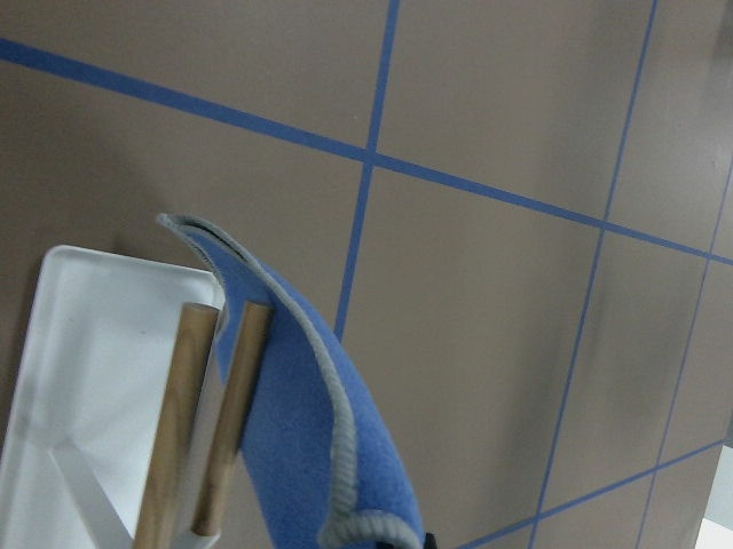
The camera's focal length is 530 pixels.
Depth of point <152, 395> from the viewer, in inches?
Roughly 13.5 in.
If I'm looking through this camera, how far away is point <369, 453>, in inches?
Roughly 6.8 in.
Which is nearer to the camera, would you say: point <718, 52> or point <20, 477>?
Point <20, 477>.
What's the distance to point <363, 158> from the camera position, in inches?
Roughly 16.3 in.
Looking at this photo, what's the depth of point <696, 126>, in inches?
Roughly 31.2 in.
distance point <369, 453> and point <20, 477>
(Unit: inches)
Roughly 9.6 in.
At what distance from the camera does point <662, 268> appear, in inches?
Roughly 32.1 in.
